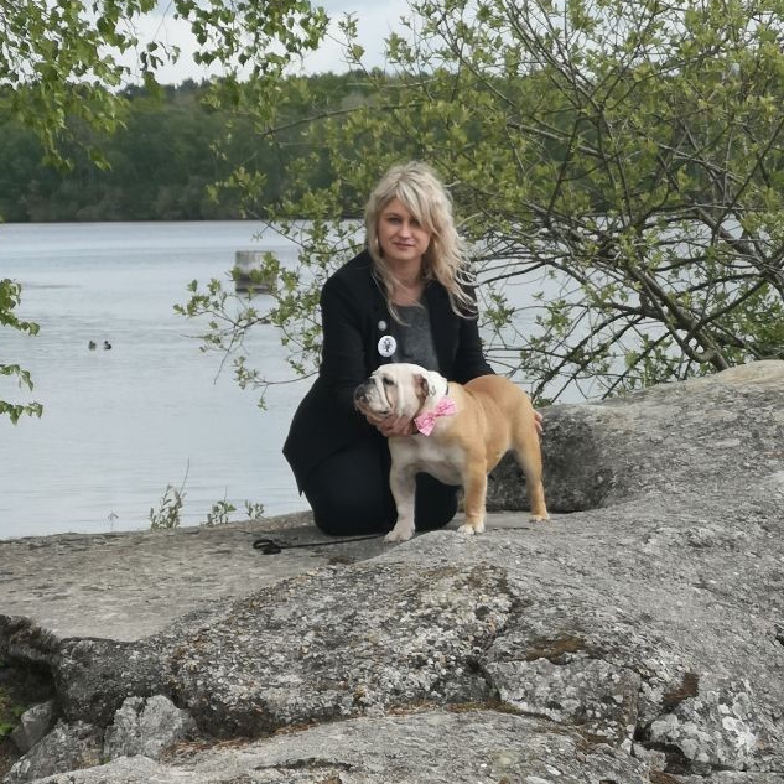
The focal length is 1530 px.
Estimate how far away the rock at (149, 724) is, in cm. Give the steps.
Edges: (105, 730), (196, 730)
Real size ≈ 33.0 cm
Size in the image = 196 - 105 = 91 px
Depth = focal length * real size / size in the image = 1530 * 33.0 / 91 = 554.8 cm
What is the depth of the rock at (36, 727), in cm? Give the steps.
Edges: (13, 744), (54, 705)
Real size ≈ 22.6 cm
Size in the image = sqrt((54 - 13)^2 + (744 - 705)^2) = 57 px
Depth = focal length * real size / size in the image = 1530 * 22.6 / 57 = 606.6 cm
